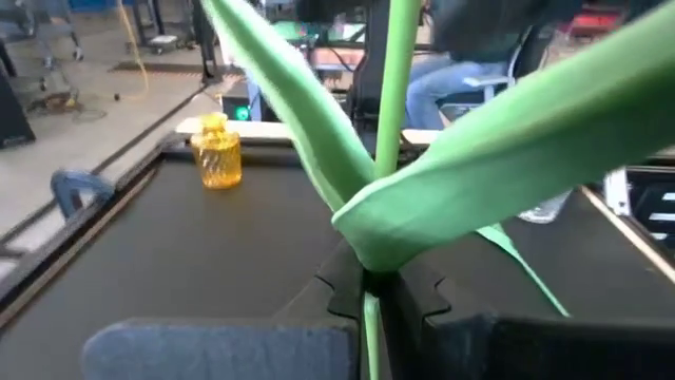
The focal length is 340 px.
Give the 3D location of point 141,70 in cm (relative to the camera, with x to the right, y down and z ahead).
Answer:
(-256.1, -158.8, 438.6)

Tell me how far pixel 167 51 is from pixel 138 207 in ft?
17.759

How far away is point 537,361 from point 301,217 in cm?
44.0

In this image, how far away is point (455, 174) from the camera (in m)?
0.064

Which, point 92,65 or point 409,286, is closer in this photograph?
point 409,286

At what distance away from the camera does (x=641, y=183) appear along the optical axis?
0.577m

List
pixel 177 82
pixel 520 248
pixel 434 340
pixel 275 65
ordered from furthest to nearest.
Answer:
1. pixel 177 82
2. pixel 520 248
3. pixel 275 65
4. pixel 434 340

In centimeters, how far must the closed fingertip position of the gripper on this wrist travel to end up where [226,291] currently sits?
29.3

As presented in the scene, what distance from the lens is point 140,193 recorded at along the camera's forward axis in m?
0.509

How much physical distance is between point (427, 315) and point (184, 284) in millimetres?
364

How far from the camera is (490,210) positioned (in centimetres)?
6.6

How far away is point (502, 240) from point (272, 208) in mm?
308

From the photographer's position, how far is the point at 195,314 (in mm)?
333

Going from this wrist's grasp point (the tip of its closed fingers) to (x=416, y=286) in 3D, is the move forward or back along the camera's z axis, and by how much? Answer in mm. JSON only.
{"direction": "back", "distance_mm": 39}

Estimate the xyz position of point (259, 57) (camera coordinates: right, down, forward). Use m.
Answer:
(-0.019, -0.032, 0.081)

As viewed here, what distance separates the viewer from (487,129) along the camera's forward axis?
6.1 centimetres

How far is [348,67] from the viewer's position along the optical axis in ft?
4.959

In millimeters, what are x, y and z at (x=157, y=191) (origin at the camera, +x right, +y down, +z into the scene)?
(-276, -2, 516)

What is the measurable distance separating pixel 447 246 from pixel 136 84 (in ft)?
14.759

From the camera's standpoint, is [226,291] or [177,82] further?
[177,82]

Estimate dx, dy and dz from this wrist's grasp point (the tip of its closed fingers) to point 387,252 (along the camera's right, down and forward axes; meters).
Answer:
(0.001, -0.005, -0.030)

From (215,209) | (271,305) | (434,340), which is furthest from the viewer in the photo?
(215,209)

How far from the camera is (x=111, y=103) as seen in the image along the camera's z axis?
341.0cm

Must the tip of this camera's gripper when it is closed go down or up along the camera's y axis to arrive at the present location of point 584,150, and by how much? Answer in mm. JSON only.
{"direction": "up", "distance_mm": 26}

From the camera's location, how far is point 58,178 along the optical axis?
47.0cm

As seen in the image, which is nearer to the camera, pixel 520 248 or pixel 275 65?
pixel 275 65

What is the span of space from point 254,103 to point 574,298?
1.574 meters
